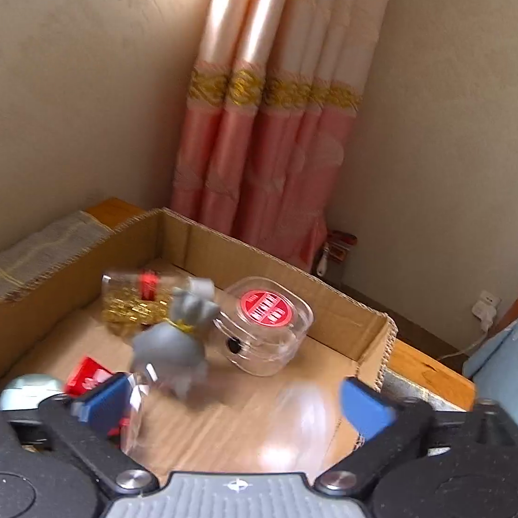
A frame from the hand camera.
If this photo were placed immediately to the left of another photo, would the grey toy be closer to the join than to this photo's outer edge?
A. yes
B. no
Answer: B.
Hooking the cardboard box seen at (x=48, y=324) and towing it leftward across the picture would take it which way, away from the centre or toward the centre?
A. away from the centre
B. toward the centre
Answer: A.
